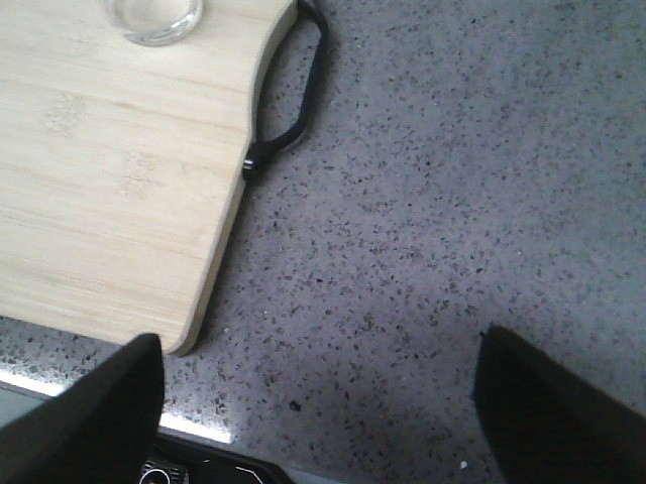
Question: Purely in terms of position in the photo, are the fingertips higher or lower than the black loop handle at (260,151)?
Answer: Lower.

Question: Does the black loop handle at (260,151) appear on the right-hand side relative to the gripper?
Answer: No.

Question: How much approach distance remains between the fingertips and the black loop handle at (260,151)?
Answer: About 0.119 meters.

